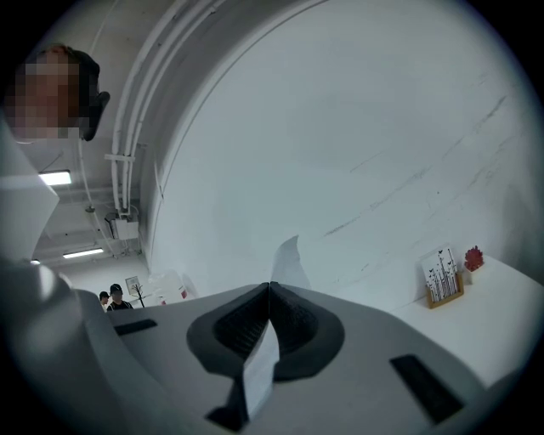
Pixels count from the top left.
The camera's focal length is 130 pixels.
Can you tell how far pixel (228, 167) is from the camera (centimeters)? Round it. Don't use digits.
fifty-three centimetres
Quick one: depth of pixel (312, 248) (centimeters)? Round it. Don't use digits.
thirty-seven centimetres
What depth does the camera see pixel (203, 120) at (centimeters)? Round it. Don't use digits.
sixty-four centimetres
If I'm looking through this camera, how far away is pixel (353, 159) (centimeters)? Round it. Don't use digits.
twenty-eight centimetres
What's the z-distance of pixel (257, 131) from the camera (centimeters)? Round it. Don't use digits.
forty-four centimetres
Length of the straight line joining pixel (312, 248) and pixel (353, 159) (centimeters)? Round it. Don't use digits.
twenty-seven centimetres
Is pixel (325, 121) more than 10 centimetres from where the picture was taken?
yes
